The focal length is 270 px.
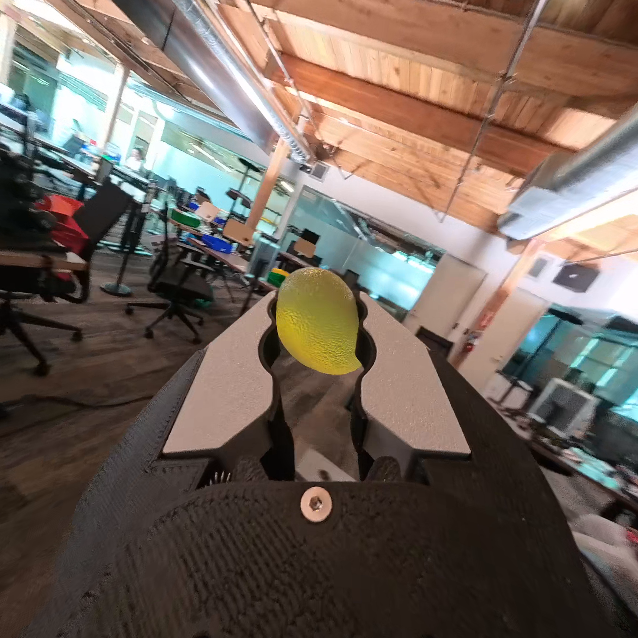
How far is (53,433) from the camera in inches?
46.57

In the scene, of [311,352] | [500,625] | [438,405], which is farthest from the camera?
[311,352]

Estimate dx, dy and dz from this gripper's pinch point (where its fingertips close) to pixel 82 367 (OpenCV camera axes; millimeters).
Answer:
(-1395, 299, 1425)

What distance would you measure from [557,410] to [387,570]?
233.6cm

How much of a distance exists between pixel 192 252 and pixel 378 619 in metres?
2.903

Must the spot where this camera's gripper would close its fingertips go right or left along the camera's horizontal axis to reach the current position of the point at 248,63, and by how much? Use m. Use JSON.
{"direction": "left", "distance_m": 0.896}

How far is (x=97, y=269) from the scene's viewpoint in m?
2.798

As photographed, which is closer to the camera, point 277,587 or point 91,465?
point 277,587

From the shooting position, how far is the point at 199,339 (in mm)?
2384

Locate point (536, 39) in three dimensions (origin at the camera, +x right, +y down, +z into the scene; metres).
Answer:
(1.653, -2.128, 2.037)

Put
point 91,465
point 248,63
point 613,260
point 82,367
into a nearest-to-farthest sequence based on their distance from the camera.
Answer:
point 91,465 < point 82,367 < point 248,63 < point 613,260

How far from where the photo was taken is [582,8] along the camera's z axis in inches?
71.80

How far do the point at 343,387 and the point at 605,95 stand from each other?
3.204 meters

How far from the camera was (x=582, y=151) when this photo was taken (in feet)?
6.615

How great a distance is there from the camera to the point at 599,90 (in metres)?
1.962

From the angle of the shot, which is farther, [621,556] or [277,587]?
[621,556]

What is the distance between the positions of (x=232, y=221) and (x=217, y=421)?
144.99 inches

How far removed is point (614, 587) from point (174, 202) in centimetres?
613.6

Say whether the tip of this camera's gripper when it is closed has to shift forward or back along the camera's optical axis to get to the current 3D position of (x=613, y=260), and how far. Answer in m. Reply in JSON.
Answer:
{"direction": "forward", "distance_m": 4.306}

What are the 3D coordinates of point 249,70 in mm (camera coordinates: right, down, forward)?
(-883, -3154, 3394)

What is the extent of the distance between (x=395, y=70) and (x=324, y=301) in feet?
14.119

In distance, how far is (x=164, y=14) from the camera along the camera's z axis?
289.5 cm

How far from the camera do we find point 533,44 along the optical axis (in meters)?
2.047

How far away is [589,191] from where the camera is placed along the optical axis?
7.048ft

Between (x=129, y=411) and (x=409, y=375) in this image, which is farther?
(x=129, y=411)

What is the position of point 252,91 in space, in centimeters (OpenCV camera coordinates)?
(-91.6, -310.8, 366.3)

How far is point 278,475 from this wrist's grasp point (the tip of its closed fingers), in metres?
0.773
